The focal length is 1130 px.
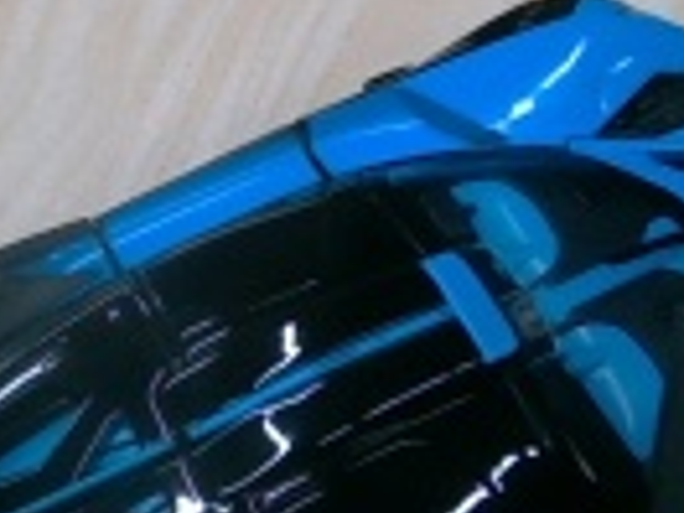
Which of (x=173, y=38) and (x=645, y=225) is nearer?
(x=645, y=225)

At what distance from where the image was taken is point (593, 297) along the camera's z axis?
11.6 centimetres

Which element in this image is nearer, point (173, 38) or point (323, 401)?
point (323, 401)

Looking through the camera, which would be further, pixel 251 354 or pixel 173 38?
pixel 173 38

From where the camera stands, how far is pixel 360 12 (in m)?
0.17

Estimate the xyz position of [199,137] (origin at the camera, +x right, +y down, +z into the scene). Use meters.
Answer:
(-0.020, -0.016, 0.155)

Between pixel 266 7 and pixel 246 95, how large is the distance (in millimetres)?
16

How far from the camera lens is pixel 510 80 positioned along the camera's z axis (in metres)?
0.13

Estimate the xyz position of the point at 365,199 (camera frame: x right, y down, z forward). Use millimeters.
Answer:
(2, -6, 118)

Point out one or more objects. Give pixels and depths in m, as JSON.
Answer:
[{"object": "car", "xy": [261, 463], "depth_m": 0.101}]

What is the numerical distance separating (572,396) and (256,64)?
2.94 inches

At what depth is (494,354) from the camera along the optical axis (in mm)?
109

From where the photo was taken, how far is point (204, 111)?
15.8 centimetres

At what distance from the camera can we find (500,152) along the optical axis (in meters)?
0.12

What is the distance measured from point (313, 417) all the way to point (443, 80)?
0.148ft

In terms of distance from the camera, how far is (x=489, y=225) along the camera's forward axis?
118 millimetres

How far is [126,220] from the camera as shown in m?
0.12

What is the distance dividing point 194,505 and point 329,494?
12mm
